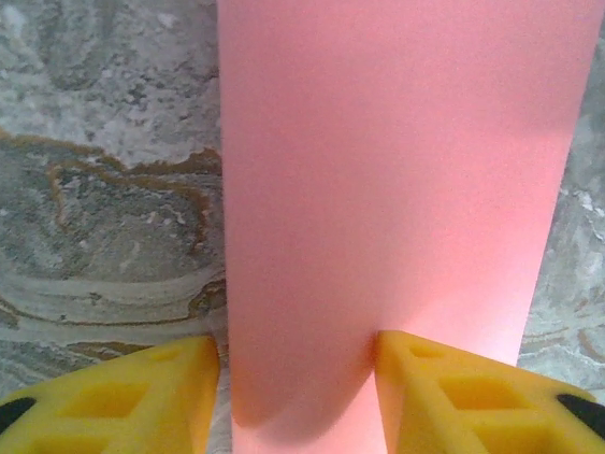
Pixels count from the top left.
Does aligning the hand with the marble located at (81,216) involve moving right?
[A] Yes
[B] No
B
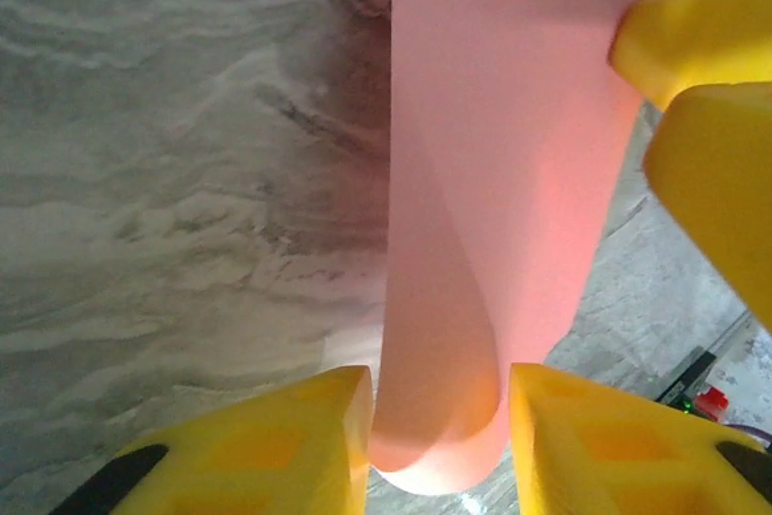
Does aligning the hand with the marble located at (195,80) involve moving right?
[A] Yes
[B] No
B
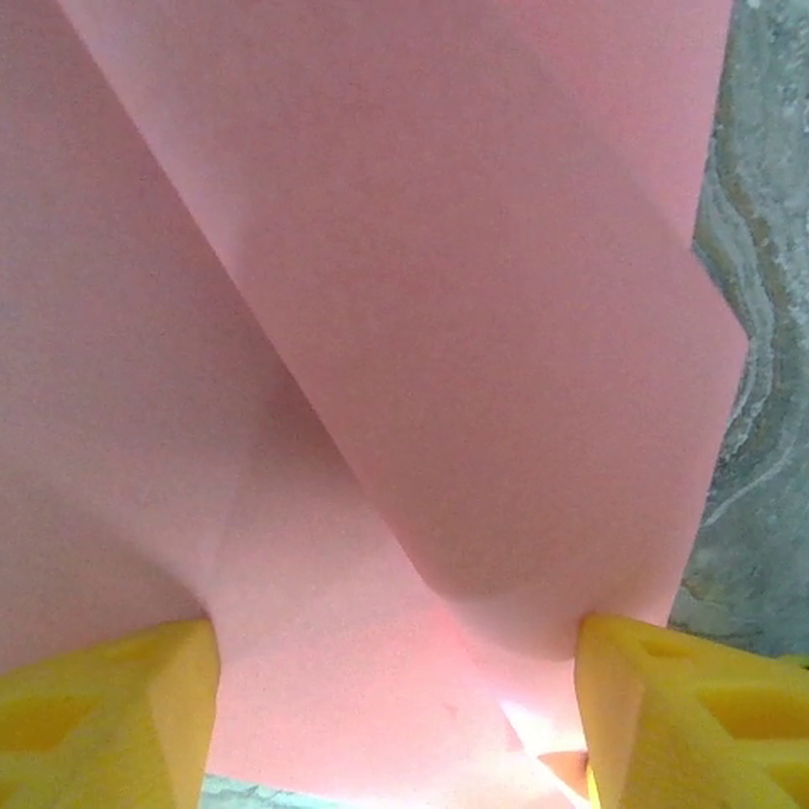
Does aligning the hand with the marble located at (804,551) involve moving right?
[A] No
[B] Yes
B
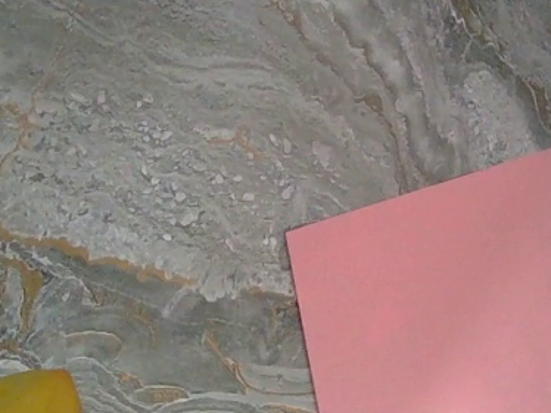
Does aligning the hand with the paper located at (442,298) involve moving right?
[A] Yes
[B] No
A
